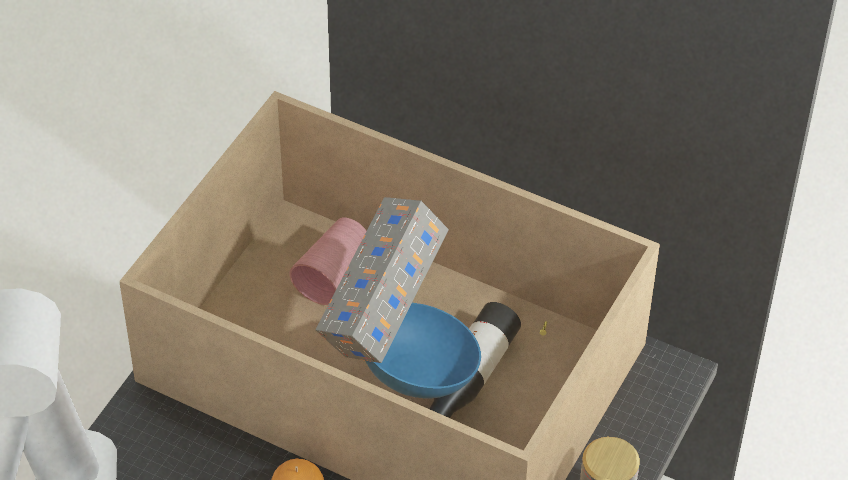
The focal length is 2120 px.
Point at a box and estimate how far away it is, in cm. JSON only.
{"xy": [382, 279], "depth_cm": 276.8}
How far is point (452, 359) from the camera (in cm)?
290.2
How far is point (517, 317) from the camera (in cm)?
296.9
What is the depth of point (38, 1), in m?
4.351
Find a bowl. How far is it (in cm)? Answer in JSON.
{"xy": [429, 355], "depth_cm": 291.2}
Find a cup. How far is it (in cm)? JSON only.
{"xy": [327, 261], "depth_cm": 299.5}
